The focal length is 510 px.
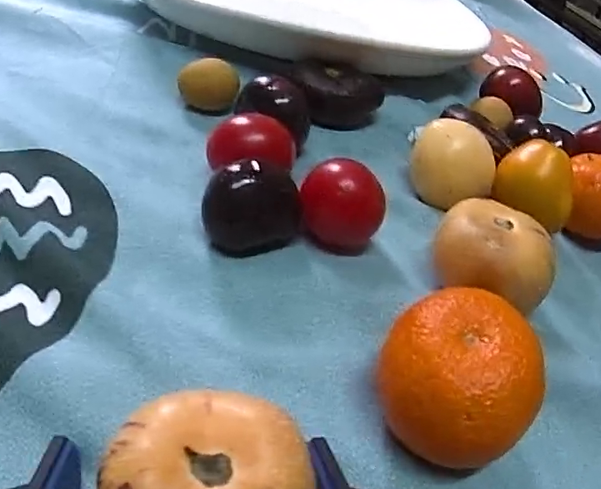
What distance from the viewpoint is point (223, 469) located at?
9.3 centimetres

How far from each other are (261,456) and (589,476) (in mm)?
113

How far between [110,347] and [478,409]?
0.321ft

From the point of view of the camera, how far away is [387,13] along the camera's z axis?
15.17 inches

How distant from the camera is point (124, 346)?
5.27 inches

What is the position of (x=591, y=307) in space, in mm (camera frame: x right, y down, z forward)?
(127, 22, 195)

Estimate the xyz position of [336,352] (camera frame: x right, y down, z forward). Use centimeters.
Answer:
(1.1, 3.1, 15.0)

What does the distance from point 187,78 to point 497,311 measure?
0.552 feet

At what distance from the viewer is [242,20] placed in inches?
9.37

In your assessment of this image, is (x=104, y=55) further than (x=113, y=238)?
Yes

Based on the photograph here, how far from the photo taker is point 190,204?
0.600 ft

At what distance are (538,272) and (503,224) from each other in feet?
0.069

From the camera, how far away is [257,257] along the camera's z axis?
0.170 m

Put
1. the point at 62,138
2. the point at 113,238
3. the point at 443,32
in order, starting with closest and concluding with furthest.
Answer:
1. the point at 113,238
2. the point at 62,138
3. the point at 443,32

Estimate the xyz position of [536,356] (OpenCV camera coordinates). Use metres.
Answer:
(0.064, 0.027, 0.124)

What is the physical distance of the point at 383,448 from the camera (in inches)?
5.10

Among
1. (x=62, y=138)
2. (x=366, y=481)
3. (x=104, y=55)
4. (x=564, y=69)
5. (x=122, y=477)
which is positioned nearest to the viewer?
(x=122, y=477)

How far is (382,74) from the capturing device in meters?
0.274

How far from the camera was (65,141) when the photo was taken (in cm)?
19.5

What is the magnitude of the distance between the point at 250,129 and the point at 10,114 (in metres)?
0.116

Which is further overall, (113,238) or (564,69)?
(564,69)

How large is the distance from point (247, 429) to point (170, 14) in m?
0.241

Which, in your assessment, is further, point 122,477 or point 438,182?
point 438,182
